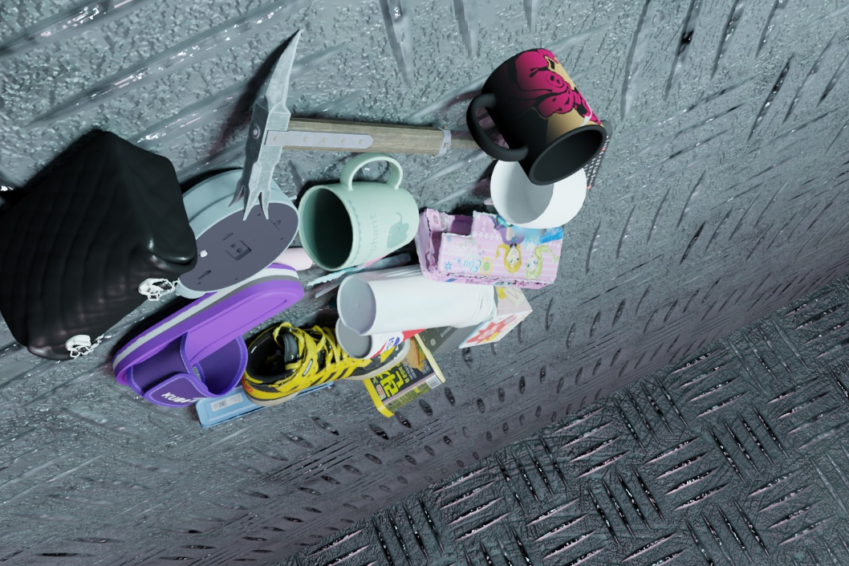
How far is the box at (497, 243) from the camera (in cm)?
91.0
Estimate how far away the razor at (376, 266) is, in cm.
96.4
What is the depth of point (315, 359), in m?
0.937
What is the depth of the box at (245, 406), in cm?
109.7
